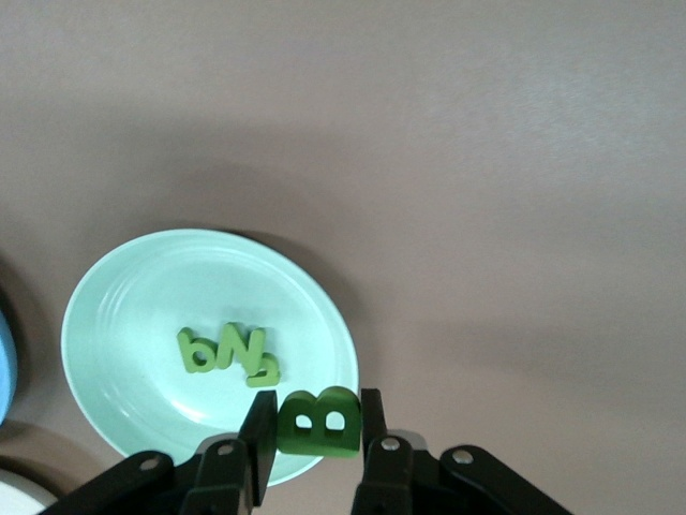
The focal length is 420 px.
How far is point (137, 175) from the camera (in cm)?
26.3
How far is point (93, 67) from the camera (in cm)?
24.5
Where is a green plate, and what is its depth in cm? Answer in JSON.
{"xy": [167, 281], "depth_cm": 27.7}
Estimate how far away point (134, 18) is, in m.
0.236
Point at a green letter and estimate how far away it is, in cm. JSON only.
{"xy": [317, 440], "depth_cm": 14.4}
